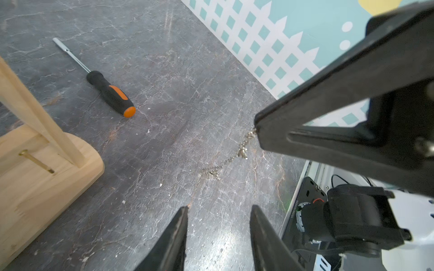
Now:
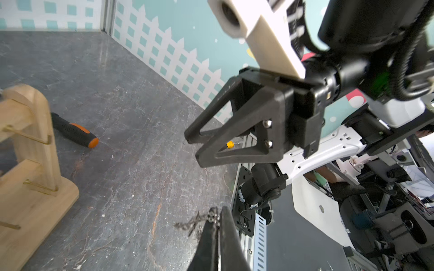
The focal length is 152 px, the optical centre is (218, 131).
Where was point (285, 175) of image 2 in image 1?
[406, 232]
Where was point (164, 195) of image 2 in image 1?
[197, 193]
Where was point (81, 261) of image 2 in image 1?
[88, 253]
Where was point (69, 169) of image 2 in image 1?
[102, 138]
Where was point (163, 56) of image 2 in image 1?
[227, 16]
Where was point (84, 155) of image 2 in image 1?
[120, 124]
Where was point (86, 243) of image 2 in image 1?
[99, 231]
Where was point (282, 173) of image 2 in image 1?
[398, 224]
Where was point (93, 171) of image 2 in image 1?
[125, 145]
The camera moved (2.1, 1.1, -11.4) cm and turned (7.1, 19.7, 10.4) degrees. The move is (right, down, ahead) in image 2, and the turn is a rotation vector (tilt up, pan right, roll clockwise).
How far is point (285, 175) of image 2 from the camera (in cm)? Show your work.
Same point in image 1: (406, 232)
Lens distortion: small, but non-square pixels can throw off triangulation
Depth by eye ≈ 37.1 cm
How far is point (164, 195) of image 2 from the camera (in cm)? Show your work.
Same point in image 1: (197, 193)
Lens distortion: small
Without the rotation = (197, 193) rotated by (-7.1, -19.7, -10.4) degrees = (152, 233)
Shift in y = 233 − 195 = 38 px
Pixels from centre = 233 − 131 = 102 px
Depth = (focal length × move down − pixels from centre × move ahead) / shift = (152 × 1.1 − 102 × (-11.4)) / 38 = (167.2 − (-1162.8)) / 38 = 1330 / 38 = 35.0 cm
